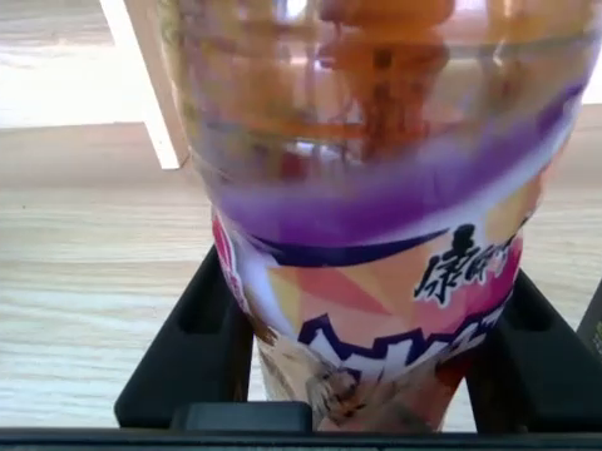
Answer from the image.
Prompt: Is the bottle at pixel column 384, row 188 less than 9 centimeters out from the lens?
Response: Yes

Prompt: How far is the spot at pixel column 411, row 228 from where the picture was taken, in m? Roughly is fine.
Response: 0.06 meters, roughly.

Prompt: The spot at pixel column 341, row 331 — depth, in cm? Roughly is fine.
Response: It's roughly 7 centimeters from the lens.

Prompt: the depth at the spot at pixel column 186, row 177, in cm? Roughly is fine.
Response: Approximately 36 centimeters.

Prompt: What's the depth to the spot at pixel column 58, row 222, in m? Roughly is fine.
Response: 0.33 meters, roughly.

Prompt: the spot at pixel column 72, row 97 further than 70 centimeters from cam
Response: No

